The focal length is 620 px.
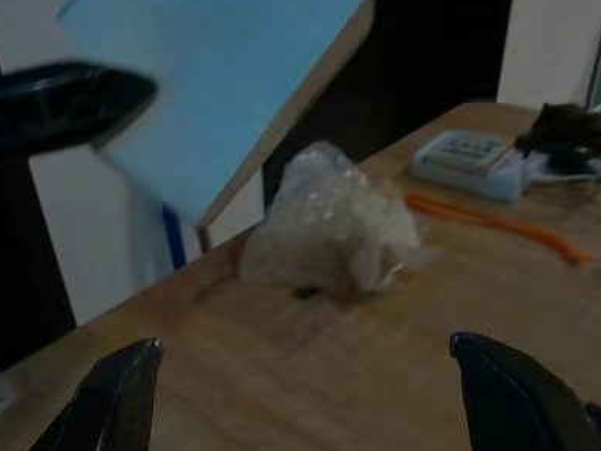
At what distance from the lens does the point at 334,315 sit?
36.0 cm

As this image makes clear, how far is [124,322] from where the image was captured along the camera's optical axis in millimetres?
357

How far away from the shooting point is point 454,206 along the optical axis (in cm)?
48.2

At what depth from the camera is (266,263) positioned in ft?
1.335

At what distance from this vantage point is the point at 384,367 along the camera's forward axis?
0.321m

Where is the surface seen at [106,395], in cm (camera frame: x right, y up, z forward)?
(-2.6, -2.3, 8.1)

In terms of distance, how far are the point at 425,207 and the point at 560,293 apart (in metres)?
0.128

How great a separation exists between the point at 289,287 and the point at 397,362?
0.089 metres

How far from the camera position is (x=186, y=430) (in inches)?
11.00

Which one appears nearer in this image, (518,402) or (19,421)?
(518,402)

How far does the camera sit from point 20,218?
67.0 cm

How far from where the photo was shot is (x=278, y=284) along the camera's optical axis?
38.7 cm

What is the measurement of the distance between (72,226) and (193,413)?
1.604ft

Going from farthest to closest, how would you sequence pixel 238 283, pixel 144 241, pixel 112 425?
pixel 144 241, pixel 238 283, pixel 112 425

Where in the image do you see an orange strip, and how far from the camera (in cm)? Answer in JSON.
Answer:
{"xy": [497, 224], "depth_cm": 45.4}

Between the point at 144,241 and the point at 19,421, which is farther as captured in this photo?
the point at 144,241

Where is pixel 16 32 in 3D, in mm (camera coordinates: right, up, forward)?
(-276, 186, 598)

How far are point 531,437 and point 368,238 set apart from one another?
31.2cm
